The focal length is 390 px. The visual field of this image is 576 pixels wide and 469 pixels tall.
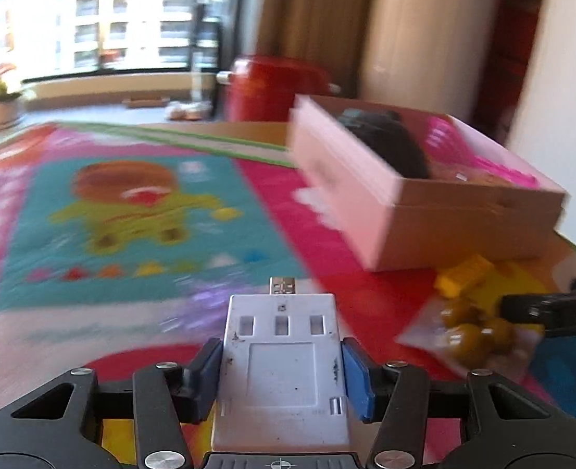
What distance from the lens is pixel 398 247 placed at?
0.245 meters

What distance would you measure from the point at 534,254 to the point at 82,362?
1.155ft

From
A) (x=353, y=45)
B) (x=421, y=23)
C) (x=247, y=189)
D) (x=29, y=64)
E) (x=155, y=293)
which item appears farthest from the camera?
(x=29, y=64)

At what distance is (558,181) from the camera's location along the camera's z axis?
69.4 cm

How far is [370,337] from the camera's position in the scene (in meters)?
0.203

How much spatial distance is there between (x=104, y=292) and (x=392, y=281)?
0.581 feet

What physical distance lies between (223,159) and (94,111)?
2.250m

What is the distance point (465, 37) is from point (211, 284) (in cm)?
97.2

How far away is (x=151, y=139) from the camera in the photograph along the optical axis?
39.2 centimetres

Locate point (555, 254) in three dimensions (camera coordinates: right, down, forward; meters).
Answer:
(0.260, 0.017, 0.315)

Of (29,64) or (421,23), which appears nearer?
(421,23)

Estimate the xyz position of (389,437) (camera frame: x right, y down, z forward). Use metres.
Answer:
(0.019, 0.038, 0.065)

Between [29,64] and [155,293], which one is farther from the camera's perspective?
[29,64]

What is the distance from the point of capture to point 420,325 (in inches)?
8.42

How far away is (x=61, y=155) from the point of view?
1.082 feet

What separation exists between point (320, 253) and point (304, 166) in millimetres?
127

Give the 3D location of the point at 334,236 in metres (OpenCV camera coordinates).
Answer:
(0.034, 0.001, 0.286)

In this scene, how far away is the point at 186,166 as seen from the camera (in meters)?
0.348

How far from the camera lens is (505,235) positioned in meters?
0.272

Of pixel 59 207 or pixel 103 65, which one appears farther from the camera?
pixel 103 65

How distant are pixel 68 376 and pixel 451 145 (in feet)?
1.279

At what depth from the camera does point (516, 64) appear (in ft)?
3.056

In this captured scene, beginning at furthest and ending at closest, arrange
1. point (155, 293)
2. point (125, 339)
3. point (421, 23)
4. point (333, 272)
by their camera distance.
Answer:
point (421, 23) → point (333, 272) → point (155, 293) → point (125, 339)
